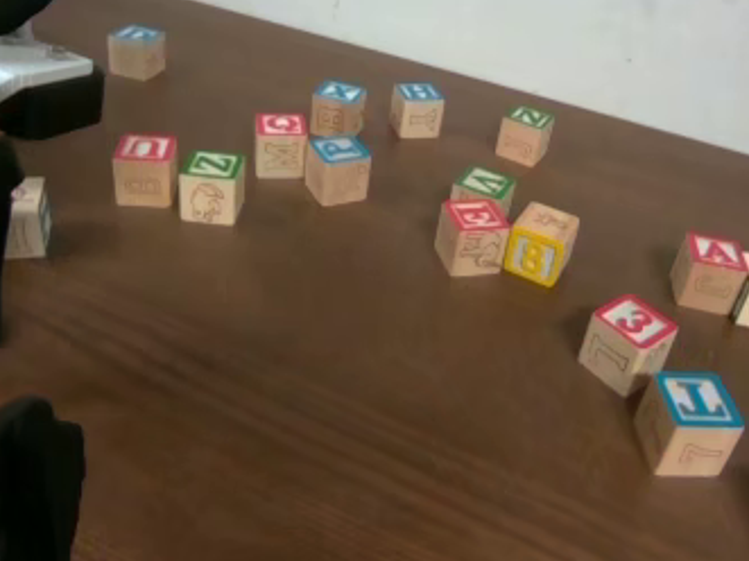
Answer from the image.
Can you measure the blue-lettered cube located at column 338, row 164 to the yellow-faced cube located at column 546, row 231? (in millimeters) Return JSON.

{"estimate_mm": 128}

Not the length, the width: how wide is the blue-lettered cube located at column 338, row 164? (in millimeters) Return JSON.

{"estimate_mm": 38}

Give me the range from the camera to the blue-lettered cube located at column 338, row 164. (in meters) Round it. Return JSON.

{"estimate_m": 0.43}

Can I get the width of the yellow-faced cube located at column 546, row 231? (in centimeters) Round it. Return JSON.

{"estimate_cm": 3}

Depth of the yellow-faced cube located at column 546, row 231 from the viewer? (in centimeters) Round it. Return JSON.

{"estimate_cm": 40}

